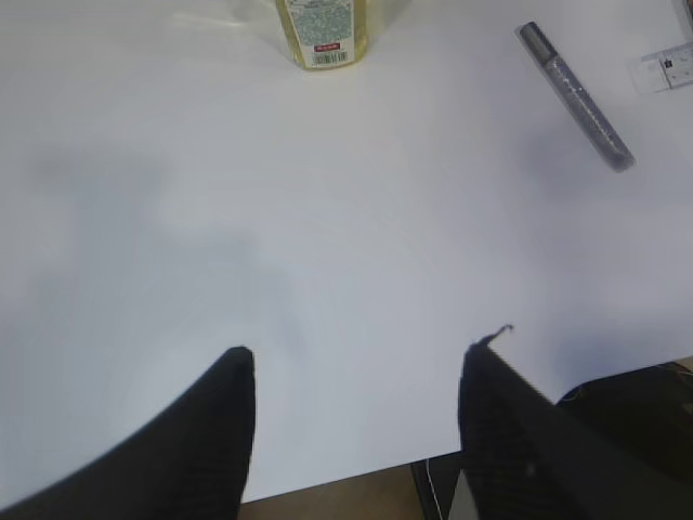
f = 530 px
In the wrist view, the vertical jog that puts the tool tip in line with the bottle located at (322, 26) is 7.9 cm up.
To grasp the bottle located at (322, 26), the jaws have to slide left.
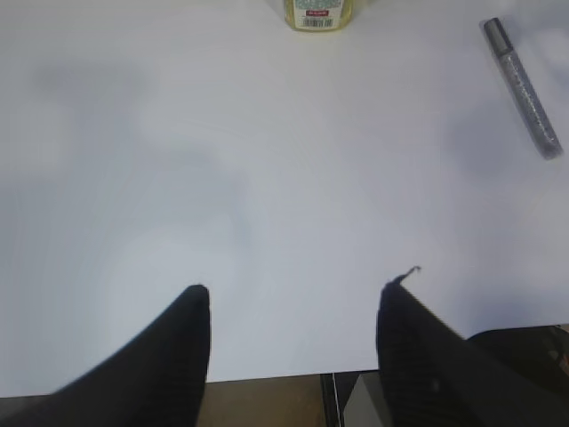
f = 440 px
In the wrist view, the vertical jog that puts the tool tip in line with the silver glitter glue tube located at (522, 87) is 2.7 cm up.
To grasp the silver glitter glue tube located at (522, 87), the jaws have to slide right.
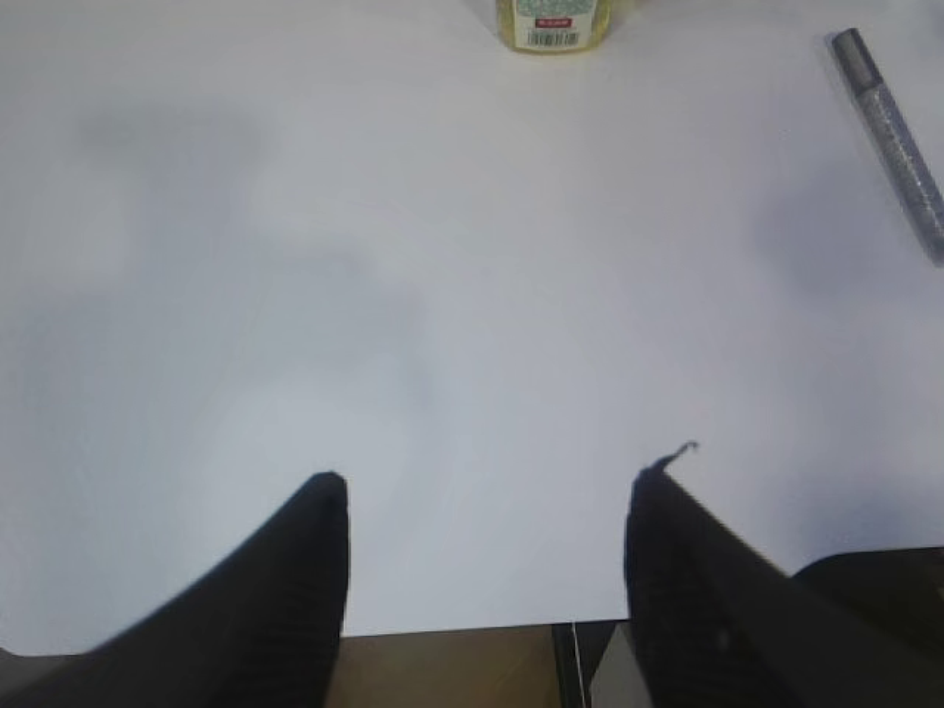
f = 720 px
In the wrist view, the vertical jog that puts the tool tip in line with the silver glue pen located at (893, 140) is 2.9 cm up.
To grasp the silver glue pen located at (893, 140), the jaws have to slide right.
